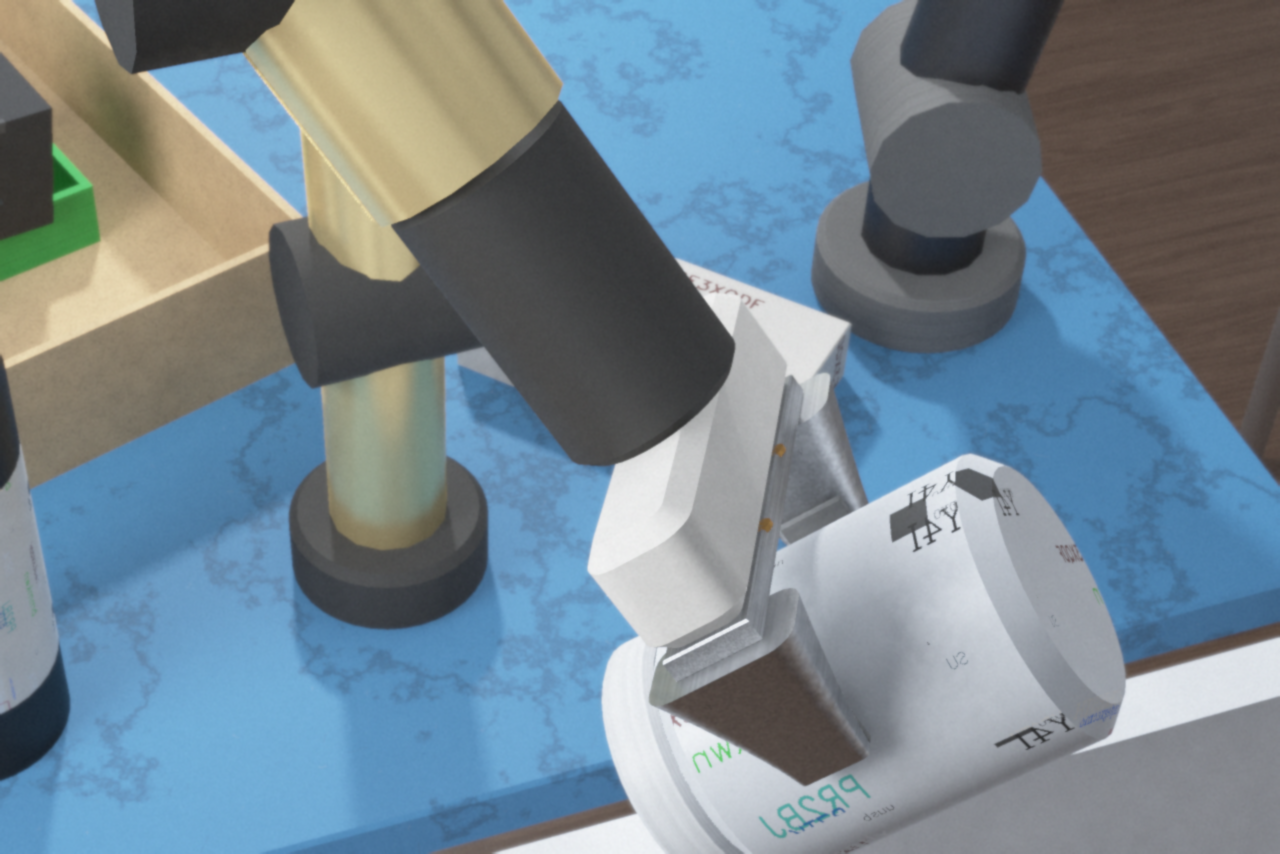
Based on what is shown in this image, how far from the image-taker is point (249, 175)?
42.95 inches

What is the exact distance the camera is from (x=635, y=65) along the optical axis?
51.03 inches

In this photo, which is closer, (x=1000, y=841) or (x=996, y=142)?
(x=1000, y=841)

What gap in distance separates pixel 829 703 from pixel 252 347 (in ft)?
2.103

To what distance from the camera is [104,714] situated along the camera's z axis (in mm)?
954

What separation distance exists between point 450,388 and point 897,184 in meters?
0.232

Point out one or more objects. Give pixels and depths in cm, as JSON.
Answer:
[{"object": "jar", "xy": [916, 657], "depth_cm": 50.4}]

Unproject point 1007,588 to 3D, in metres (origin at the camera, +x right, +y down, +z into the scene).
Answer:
(0.079, 0.035, 0.499)

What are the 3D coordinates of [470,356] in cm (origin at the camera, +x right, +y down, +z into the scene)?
(-8.1, -3.4, 110.6)

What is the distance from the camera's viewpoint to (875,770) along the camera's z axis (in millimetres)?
515

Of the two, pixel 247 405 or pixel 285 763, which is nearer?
pixel 285 763

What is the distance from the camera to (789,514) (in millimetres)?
572

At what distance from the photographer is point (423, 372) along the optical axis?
91.8 cm

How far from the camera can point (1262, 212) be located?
2.523m

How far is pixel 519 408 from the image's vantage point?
1095mm

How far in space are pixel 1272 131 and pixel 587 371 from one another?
7.489ft

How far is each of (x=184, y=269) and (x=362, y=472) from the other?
25.0 cm

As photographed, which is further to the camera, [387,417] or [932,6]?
[932,6]
